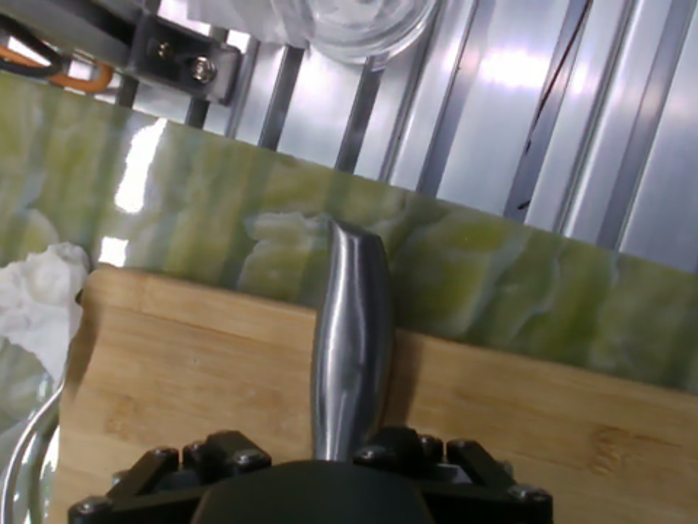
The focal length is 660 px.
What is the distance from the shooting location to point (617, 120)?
28.6cm

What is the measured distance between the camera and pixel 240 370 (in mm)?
297

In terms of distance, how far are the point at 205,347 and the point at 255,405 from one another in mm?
35

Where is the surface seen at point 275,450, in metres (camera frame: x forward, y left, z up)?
(0.294, 0.033, -0.084)

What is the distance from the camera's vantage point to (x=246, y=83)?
1.042 ft

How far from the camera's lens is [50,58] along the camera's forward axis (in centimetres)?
29.3

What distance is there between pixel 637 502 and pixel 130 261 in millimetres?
251

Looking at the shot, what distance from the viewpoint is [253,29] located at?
30.0cm

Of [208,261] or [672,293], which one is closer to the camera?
[672,293]

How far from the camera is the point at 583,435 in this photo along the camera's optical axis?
270 millimetres

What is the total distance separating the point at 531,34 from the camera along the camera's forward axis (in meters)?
0.292

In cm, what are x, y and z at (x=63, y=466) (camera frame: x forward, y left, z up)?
(31.3, 13.7, -9.8)

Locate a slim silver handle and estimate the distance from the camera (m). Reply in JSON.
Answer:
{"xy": [349, 338], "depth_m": 0.259}

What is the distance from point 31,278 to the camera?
1.036 ft

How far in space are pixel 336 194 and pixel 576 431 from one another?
14.4 centimetres

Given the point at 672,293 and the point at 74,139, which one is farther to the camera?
the point at 74,139

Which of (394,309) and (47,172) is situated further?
(47,172)

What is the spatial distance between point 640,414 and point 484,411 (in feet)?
0.195
